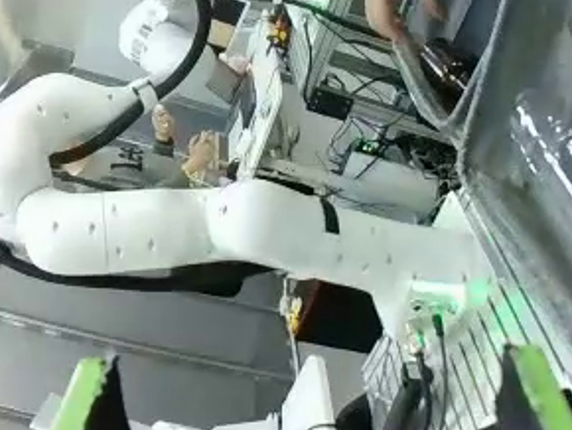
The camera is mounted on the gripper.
Tell which is farther away: point (529,2) or point (22,332).
Point (22,332).
Range to point (2,425)? A rough figure will do.
12ft.
Distance of point (259,139) from the lens? A rough figure will do.
8ft.
Estimate the camera's range to point (332,429). A rough figure will do.
4ft.
How far is point (403,204) from me, looking through this camera? A rough figure will do.
9ft.
Guess how far point (143,389) is from the lens. A rough figure will do.
13ft.
how far between point (143,389) and point (332,429)
A rough figure will do.
10ft.
